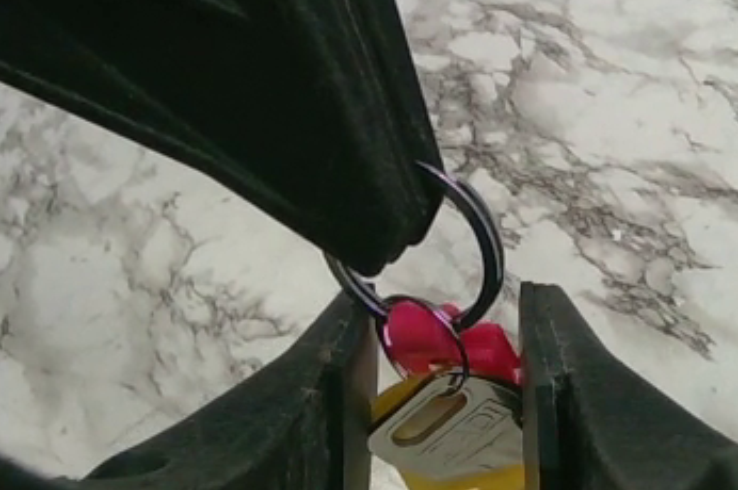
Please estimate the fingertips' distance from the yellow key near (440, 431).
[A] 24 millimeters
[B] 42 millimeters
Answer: [A] 24 millimeters
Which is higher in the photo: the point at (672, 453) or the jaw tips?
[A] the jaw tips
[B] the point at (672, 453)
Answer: [A] the jaw tips
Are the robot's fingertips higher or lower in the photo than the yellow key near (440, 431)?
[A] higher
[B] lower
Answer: [A] higher
